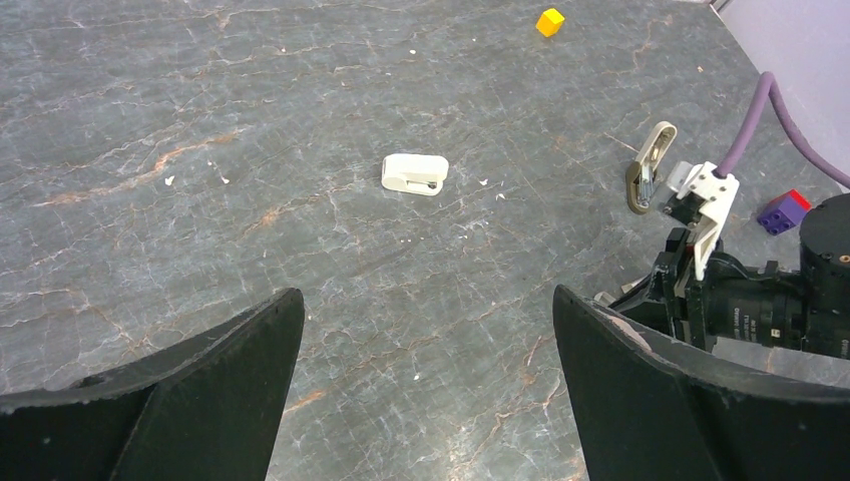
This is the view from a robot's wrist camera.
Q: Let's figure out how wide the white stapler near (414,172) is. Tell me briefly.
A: roughly 4.1 cm
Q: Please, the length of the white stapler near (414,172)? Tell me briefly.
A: close to 6.3 cm
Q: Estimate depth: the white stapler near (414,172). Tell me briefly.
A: Estimated at 43.4 cm.
